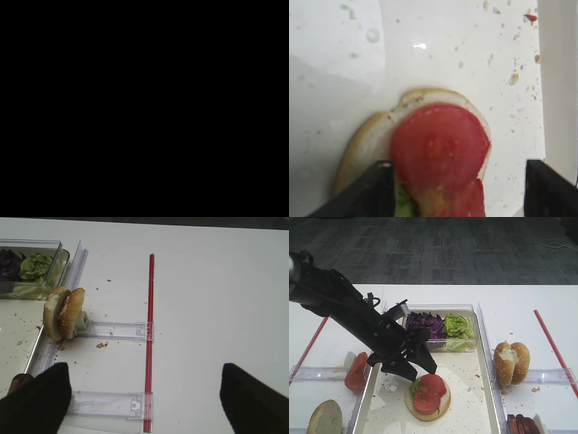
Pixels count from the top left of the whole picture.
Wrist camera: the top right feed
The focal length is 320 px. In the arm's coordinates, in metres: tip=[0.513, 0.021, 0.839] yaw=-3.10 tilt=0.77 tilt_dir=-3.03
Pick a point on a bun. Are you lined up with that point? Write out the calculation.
Bun: pixel (367, 147)
Spot straight below the gripper: (420, 161)
Error right in the image ≈ -0.017 m
Error up in the image ≈ 0.008 m
Image right, in the arm's axes = (cos(yaw), sin(yaw)) = (cos(-3.10), sin(-3.10)) = (-0.999, -0.042)
Image up, in the arm's axes = (-sin(yaw), cos(yaw)) = (0.042, -0.999)
Move = error right × image right + error up × image up = -0.017 × (-0.999, -0.042) + 0.008 × (0.042, -0.999) = (0.017, -0.007) m
Goal = tip + move = (0.513, 0.021) + (0.017, -0.007) = (0.530, 0.014) m
Distance to move = √(0.017² + (-0.007)²) = 0.018 m
Lined up (within 0.02 m)? 0.018 < 0.02, so yes
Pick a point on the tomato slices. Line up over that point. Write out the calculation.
Tomato slices: pixel (441, 163)
Spot straight below the gripper: (420, 161)
Error right in the image ≈ 0.010 m
Error up in the image ≈ -0.004 m
Image right, in the arm's axes = (cos(yaw), sin(yaw)) = (cos(-3.10), sin(-3.10)) = (-0.999, -0.042)
Image up, in the arm's axes = (-sin(yaw), cos(yaw)) = (0.042, -0.999)
Move = error right × image right + error up × image up = 0.010 × (-0.999, -0.042) + (-0.004) × (0.042, -0.999) = (-0.010, 0.004) m
Goal = tip + move = (0.513, 0.021) + (-0.010, 0.004) = (0.503, 0.025) m
Distance to move = √((-0.010)² + 0.004²) = 0.011 m
Lined up before moving (within 0.02 m)? 0.011 < 0.02, so yes
